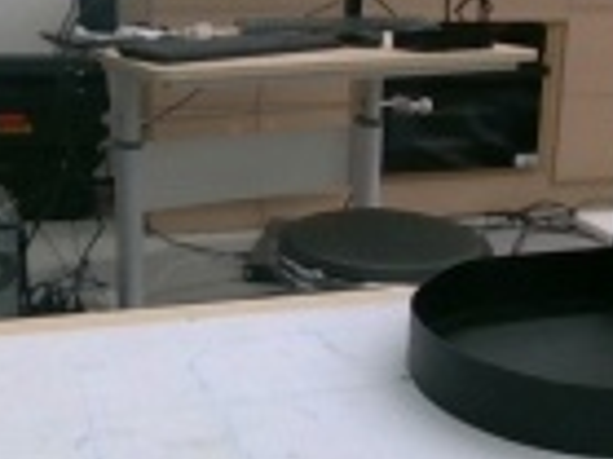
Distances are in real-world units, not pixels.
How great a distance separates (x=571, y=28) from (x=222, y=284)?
1.419 m

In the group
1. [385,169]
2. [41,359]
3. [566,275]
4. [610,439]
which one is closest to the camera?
[610,439]

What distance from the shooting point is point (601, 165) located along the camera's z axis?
10.380 feet

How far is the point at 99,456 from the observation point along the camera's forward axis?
1.214ft

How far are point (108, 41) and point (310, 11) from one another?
43.47 inches

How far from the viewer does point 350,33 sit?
1912 millimetres

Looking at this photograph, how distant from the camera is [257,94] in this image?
2.634 meters

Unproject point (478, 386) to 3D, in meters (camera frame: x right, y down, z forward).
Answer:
(0.069, 0.062, 0.393)

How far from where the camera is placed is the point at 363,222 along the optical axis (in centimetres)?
148.7

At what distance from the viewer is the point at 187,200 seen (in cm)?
200.6

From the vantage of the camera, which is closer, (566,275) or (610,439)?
(610,439)

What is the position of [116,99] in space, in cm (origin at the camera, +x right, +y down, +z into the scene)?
(-36.7, -25.3, 182.9)

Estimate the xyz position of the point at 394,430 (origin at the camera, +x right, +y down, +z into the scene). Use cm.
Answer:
(3.5, 8.1, 39.7)

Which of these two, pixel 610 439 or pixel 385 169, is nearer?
pixel 610 439

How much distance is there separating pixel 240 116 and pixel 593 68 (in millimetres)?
1176

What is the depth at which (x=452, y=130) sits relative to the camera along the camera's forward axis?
3025mm

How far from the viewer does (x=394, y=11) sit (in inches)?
110.92

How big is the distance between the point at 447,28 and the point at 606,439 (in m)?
1.716

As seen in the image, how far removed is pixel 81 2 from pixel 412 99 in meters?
1.341

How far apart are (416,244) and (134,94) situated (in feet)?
2.318

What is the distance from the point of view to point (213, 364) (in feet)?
1.489

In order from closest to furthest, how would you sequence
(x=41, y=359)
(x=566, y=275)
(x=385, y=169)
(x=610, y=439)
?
(x=610, y=439) → (x=41, y=359) → (x=566, y=275) → (x=385, y=169)
